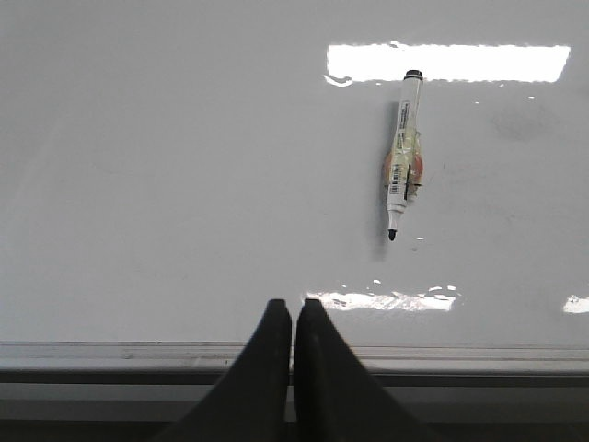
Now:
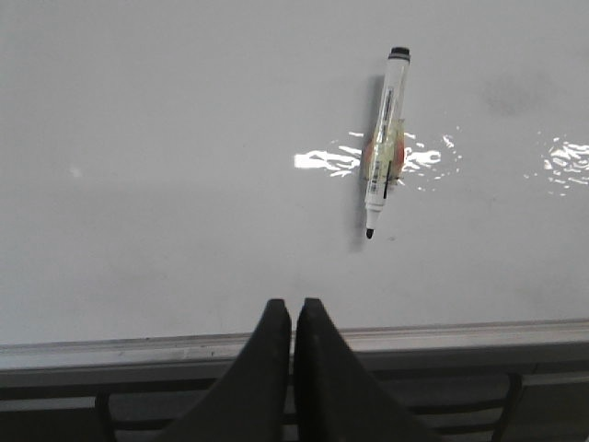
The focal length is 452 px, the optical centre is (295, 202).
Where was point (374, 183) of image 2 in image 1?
[394, 184]
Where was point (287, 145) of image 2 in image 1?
[311, 156]
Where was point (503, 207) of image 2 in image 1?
[523, 223]
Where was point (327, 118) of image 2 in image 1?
[348, 135]
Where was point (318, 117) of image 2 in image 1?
[341, 134]
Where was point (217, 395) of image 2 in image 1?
on the gripper
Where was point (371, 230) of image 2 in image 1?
[393, 231]
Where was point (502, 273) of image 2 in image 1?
[531, 290]
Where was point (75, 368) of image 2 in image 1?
[77, 371]
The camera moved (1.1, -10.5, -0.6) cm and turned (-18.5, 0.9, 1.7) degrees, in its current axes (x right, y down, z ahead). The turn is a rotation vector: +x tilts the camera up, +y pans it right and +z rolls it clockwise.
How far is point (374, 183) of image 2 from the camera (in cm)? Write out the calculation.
Same point in image 1: (394, 184)
Lens distortion: small
Without the rotation = (394, 184) rotated by (18.5, -0.9, -1.7) degrees = (390, 28)
Shift in y = 28 - 183 = -155 px
Pixels from centre = 28 - 202 = -174 px
Depth = (focal length × move down - pixels from centre × move ahead) / shift = (452 × (-10.5) - (-174) × (-0.6)) / (-155) = (-4746 - 104.4) / (-155) = -4850.4 / (-155) = 31.3 cm
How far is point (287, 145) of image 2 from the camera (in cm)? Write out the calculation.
Same point in image 1: (311, 156)
Lens distortion: small
Without the rotation = (311, 156) rotated by (18.5, -0.9, -1.7) degrees = (301, -3)
Shift in y = -3 - 145 = -148 px
Pixels from centre = -3 - 202 = -205 px
Depth = (focal length × move down - pixels from centre × move ahead) / shift = (452 × (-10.5) - (-205) × (-0.6)) / (-148) = (-4746 - 123) / (-148) = -4869 / (-148) = 32.9 cm
